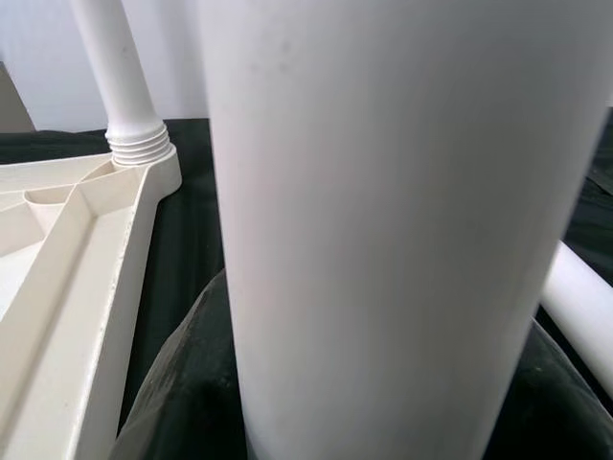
Find the real distance, not the image one, between the point at [98, 382] and the point at [415, 240]. (Unit: centimeters) Number only. -> 15.1
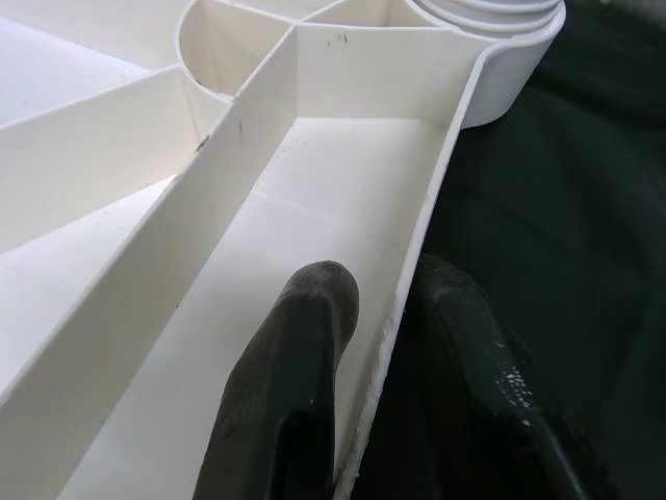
Find the real distance, not the image one, between the point at [521, 372] and the point at [84, 70]. (Unit: centimeters) Number only. -> 24.3
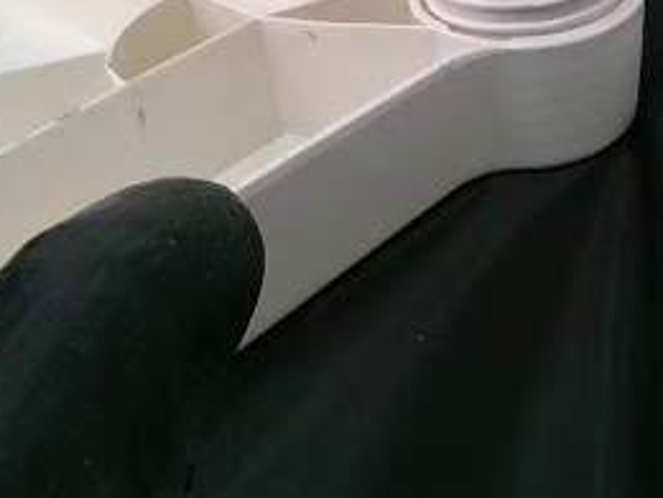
Find the real distance, not the image one, between the point at [439, 302] and the point at [383, 460]. (Unit: centimeters) Number only. -> 4.0
